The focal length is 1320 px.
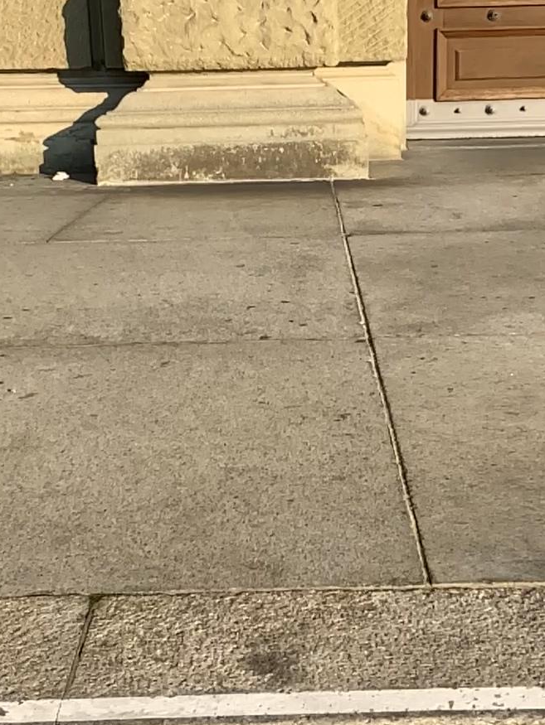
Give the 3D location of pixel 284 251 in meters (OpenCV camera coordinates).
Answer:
(0.04, -0.35, 4.15)

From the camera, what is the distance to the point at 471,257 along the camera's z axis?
398cm

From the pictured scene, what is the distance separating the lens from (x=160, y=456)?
2.39m

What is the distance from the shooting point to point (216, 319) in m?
3.34

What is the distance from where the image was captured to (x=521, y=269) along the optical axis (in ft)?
12.4

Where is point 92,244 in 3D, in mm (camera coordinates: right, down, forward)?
(-592, -387, 4340)

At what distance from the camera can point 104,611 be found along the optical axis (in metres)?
1.81

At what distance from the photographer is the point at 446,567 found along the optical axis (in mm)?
1908

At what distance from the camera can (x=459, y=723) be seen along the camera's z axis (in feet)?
5.07

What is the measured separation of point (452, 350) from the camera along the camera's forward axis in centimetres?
301

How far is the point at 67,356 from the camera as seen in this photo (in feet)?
10.0

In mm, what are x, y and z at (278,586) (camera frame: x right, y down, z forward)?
(9, 316, 1869)
